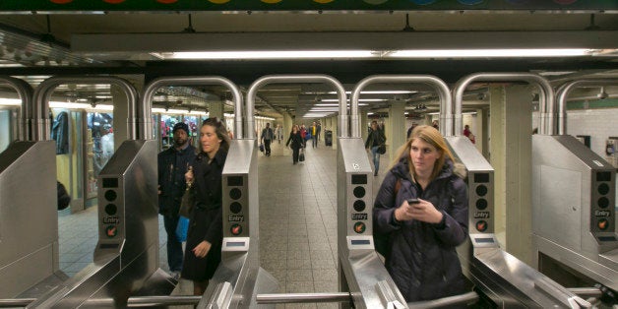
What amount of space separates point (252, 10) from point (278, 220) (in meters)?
4.87

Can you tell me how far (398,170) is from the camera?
2217 millimetres

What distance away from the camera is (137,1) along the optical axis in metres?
2.01

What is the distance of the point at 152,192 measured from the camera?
311cm

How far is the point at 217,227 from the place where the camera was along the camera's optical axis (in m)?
2.77

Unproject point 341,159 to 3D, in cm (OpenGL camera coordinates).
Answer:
(21, -3, -263)

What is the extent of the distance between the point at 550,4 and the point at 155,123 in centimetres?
1029

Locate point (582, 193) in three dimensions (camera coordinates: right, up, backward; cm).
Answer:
(189, -27, -285)

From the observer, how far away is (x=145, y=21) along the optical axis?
10.2ft

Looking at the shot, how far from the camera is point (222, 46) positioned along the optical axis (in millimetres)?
2525

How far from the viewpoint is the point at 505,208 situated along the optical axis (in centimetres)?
493

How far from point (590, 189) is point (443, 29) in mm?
1640

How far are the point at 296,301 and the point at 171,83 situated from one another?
1.80 m

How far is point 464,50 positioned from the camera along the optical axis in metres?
2.58

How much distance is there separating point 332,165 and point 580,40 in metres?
12.2

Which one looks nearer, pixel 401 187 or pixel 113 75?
pixel 401 187

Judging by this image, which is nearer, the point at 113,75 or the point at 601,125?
the point at 113,75

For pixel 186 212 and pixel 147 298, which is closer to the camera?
pixel 147 298

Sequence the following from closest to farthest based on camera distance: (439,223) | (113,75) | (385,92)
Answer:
(439,223)
(113,75)
(385,92)

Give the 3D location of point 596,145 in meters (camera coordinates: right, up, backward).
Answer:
(7.87, 0.26, -11.23)

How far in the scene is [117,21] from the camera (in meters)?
3.11

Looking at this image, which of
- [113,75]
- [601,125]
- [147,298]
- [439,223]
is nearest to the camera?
[439,223]

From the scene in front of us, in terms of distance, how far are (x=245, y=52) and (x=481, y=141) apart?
13.5m
